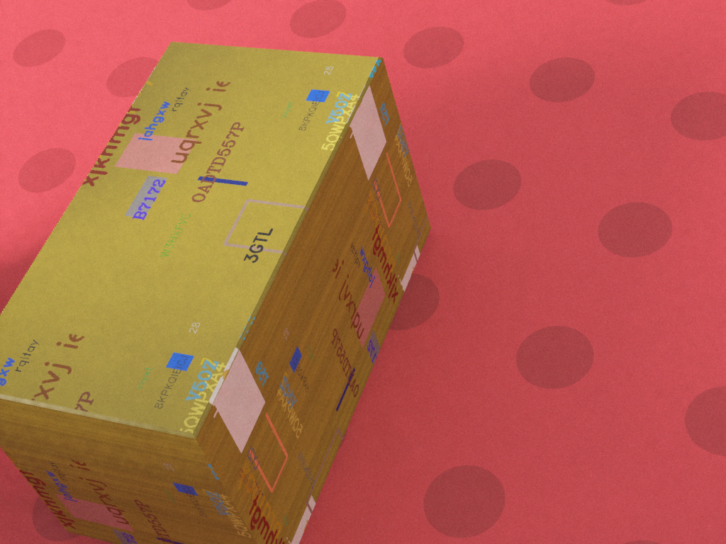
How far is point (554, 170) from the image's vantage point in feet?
1.396

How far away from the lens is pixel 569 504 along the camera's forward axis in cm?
34.9

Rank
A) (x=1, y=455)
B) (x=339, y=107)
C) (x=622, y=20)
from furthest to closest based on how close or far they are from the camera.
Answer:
(x=622, y=20), (x=1, y=455), (x=339, y=107)

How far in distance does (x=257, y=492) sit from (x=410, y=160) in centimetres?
11.7

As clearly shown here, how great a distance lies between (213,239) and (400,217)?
0.254 ft

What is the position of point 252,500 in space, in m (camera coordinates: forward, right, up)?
(0.329, -0.027, -0.056)

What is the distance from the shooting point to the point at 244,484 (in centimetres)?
32.4

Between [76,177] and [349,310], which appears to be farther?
[76,177]

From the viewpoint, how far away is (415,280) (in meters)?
0.409

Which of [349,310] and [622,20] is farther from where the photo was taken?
[622,20]

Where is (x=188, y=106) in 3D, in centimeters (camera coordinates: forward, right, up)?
(37.1, -4.9, 4.6)

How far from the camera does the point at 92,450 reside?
1.064 ft

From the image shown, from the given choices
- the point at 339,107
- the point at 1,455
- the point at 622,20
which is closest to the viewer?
the point at 339,107

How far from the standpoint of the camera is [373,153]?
37.0cm

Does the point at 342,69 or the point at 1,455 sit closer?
the point at 342,69

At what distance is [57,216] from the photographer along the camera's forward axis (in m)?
0.465

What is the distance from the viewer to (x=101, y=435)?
31.5 cm

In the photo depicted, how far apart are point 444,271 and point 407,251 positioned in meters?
0.014

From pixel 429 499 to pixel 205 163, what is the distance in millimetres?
108

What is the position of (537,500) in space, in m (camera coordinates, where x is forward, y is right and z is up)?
(0.351, 0.046, -0.060)

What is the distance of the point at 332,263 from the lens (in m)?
0.354

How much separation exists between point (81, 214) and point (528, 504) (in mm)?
141

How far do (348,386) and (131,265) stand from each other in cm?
7.5
